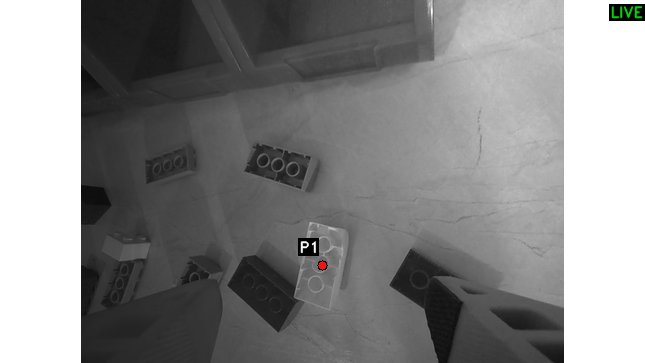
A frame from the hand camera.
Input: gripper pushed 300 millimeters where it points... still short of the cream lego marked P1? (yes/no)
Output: No
